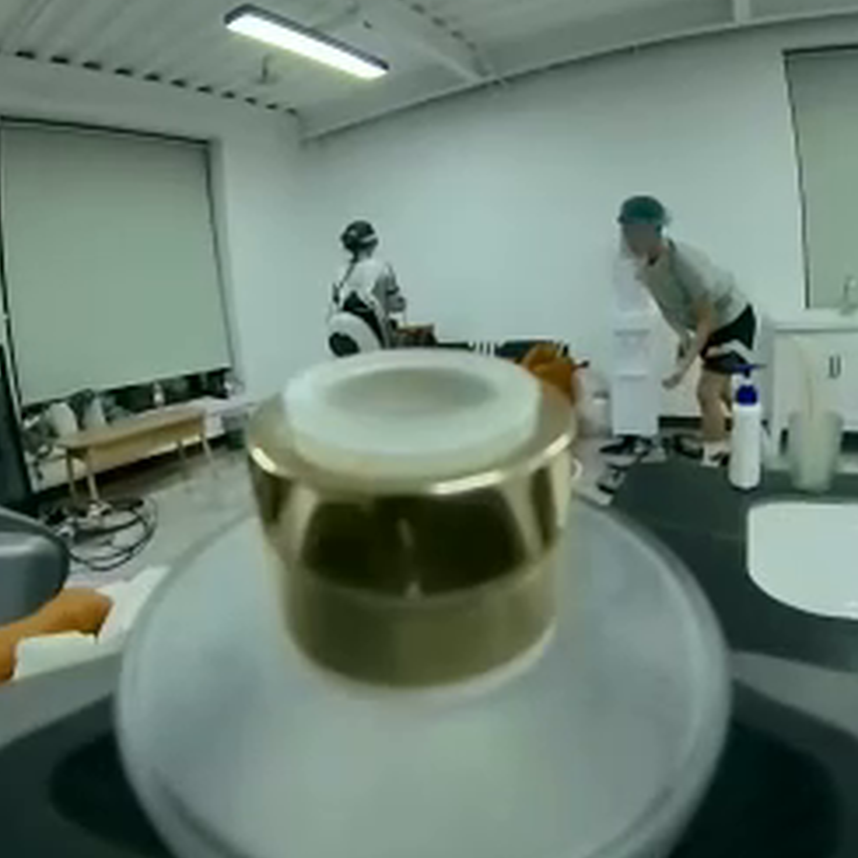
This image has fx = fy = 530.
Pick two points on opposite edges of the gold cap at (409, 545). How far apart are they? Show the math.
Physical size ≈ 4.4 cm
Endpoints: (409, 355), (409, 684)
Size in the image = 684 − 355 = 329 px
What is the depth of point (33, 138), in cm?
263.0
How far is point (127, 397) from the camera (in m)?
3.329
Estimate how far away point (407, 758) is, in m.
0.061
